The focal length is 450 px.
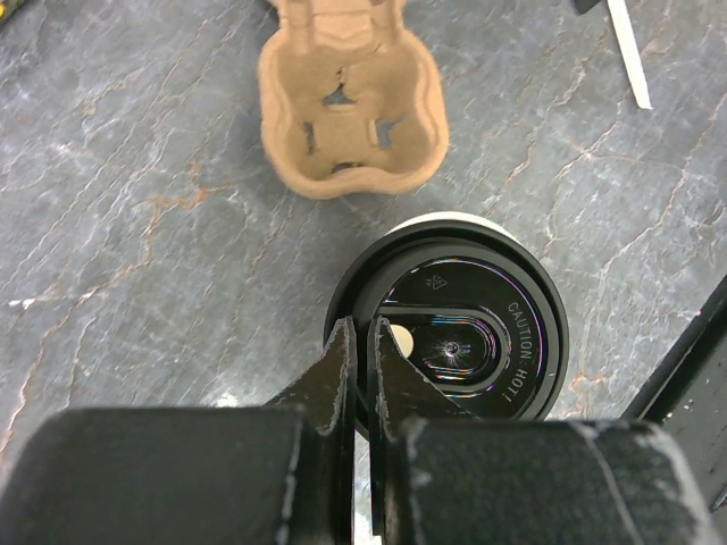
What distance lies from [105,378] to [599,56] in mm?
399

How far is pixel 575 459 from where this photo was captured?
0.031 m

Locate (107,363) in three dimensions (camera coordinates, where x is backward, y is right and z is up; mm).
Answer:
(-251, -149, -51)

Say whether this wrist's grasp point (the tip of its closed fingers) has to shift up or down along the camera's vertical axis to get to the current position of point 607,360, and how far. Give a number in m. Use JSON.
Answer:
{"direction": "down", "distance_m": 0.040}

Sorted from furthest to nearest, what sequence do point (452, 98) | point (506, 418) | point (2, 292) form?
point (452, 98)
point (2, 292)
point (506, 418)

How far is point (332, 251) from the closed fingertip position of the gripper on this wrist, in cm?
13.6

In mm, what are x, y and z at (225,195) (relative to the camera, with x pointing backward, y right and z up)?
(-273, -89, 48)

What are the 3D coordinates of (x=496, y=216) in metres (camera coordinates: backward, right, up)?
(-0.301, 0.086, 0.039)

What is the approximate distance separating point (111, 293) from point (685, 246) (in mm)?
387

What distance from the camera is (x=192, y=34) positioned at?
281mm

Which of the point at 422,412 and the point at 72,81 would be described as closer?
the point at 422,412

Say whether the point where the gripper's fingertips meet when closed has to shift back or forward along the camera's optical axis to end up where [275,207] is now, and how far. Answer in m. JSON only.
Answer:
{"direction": "forward", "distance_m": 0.128}

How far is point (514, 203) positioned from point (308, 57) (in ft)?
0.531

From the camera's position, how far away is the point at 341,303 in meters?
0.156

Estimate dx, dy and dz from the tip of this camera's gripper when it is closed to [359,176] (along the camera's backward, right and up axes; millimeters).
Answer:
(-92, -4, 71)

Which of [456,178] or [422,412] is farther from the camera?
[456,178]

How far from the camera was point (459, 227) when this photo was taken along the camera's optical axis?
15.7cm

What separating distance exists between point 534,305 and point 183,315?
0.656ft

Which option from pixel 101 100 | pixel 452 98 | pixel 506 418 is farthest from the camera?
pixel 452 98

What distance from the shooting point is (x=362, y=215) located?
0.285 metres

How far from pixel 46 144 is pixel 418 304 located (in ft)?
0.822

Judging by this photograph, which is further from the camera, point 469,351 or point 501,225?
point 501,225

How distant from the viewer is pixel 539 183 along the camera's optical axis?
0.309 m

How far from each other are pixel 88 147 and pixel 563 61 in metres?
0.327

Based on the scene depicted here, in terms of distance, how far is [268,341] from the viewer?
267mm

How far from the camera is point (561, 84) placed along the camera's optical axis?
322mm

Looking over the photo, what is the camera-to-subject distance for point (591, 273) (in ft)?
1.008
